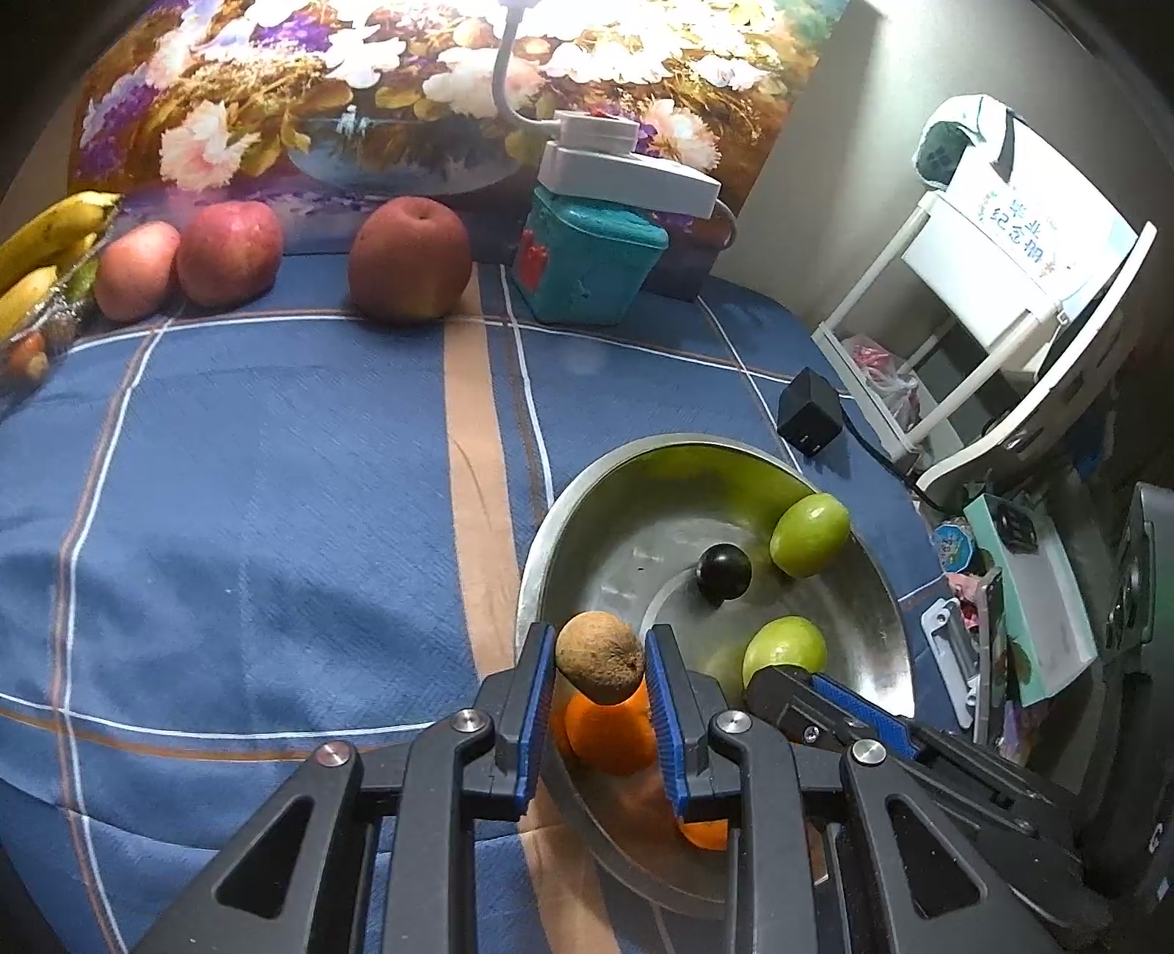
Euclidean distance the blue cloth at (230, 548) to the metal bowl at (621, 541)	18 cm
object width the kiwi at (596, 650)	3 cm
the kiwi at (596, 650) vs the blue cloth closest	the kiwi
